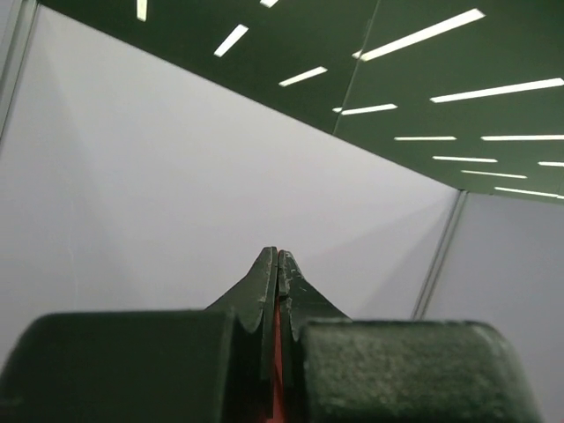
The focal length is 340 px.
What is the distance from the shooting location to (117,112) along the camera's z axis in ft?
2.31

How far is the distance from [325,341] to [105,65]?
2.638ft

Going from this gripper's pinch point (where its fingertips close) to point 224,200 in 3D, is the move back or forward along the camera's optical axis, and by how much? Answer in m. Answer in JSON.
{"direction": "forward", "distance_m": 0.674}

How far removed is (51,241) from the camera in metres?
0.71

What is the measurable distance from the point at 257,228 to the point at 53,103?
1.652 ft

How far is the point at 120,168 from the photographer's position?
728 millimetres

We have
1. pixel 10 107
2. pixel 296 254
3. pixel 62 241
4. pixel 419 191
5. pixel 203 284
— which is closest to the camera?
pixel 10 107

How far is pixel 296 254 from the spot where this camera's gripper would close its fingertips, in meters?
0.78

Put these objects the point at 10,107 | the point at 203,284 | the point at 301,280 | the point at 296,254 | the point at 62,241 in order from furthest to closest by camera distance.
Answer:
the point at 296,254
the point at 203,284
the point at 62,241
the point at 10,107
the point at 301,280

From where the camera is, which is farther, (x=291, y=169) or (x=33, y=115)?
(x=291, y=169)

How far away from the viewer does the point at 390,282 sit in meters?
1.06

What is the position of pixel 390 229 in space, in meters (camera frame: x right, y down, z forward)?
(0.320, 0.044, 1.021)

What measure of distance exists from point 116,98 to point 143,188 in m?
0.19

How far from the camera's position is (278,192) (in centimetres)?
86.8

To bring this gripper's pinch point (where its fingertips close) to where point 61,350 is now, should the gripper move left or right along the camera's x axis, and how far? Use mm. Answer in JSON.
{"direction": "left", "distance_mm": 19}

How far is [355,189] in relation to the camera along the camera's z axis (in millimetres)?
948

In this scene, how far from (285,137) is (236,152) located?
0.423ft

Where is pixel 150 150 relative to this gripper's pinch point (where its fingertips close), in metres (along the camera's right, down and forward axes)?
(-0.286, -0.159, 0.593)

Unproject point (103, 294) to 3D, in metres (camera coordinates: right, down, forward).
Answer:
(-0.404, 0.180, 0.767)

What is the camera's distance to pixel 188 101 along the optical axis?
74.9 centimetres

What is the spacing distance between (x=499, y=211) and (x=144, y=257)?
946mm

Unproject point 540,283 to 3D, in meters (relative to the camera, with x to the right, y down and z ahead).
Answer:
(0.626, 0.167, 0.826)

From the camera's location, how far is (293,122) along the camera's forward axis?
2.773 ft

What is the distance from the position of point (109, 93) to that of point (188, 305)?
19.96 inches

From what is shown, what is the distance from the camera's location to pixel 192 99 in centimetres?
75.1

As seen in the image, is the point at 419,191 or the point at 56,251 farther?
the point at 419,191
